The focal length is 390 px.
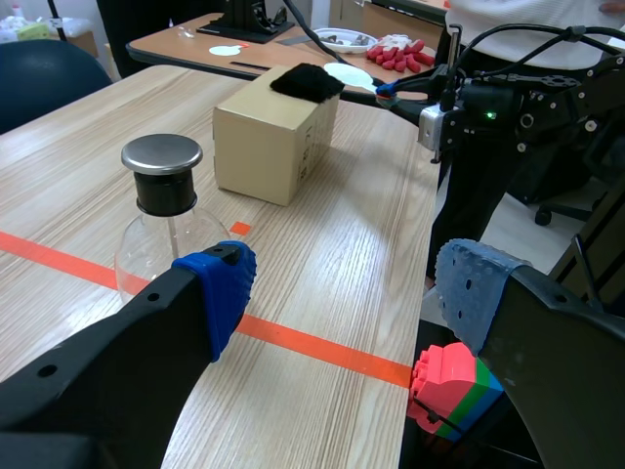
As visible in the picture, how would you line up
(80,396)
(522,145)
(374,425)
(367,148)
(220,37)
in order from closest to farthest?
1. (80,396)
2. (374,425)
3. (522,145)
4. (367,148)
5. (220,37)

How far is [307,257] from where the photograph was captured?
0.407 metres

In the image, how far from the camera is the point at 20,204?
1.402ft

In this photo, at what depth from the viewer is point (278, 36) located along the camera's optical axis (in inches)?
39.60

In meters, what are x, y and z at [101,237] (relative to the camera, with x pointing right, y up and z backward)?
(-0.226, 0.005, -0.401)

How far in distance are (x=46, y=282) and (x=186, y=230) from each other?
7.03 inches

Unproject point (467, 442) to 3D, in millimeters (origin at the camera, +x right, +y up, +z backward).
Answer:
(120, -158, -300)

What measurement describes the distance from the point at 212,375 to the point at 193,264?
22.3cm

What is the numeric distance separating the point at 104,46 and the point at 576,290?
2.620 meters

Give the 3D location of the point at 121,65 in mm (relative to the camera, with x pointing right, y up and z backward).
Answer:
(-588, 536, -1152)

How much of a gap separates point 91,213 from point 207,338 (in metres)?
0.392

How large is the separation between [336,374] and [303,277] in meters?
0.109

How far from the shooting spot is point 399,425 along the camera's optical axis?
282 mm

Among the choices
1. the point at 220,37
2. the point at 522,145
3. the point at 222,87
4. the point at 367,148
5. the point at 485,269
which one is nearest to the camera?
the point at 485,269

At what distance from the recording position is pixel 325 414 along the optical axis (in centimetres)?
28.4

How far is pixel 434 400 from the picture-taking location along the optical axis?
0.287m

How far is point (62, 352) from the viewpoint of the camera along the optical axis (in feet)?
0.230

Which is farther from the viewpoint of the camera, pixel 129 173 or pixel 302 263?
pixel 129 173

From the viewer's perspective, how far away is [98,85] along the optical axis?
0.683 m

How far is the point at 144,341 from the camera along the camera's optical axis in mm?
82

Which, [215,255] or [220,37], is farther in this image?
[220,37]

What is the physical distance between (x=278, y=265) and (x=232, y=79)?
20.71 inches

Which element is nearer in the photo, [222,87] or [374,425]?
[374,425]
